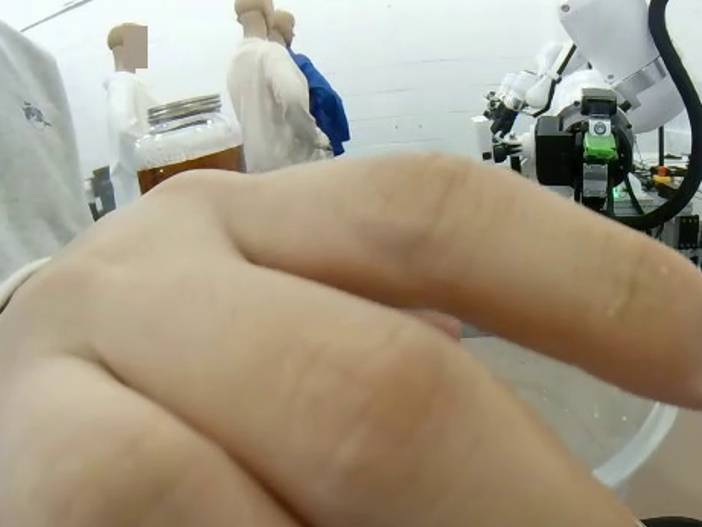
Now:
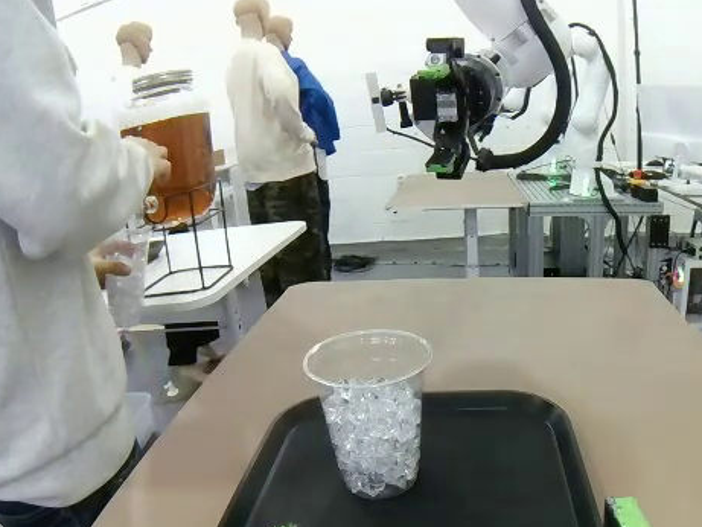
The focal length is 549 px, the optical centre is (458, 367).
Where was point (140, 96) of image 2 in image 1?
[160, 129]
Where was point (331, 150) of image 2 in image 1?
[339, 150]
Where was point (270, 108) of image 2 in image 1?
[281, 114]
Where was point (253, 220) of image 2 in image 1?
hidden
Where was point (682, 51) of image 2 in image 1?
[693, 37]
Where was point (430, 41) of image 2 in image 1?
[587, 102]
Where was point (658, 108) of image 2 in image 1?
hidden
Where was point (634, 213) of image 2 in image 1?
hidden
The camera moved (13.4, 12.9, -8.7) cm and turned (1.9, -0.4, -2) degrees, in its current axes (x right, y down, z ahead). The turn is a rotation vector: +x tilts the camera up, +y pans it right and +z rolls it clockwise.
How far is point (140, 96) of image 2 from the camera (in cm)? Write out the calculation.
In image 1: (160, 129)
Lens distortion: too large to triangulate
Depth ≈ 70.7 cm
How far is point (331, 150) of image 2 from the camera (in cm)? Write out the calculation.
In image 1: (339, 150)
Lens distortion: too large to triangulate
Depth ≈ 261.9 cm
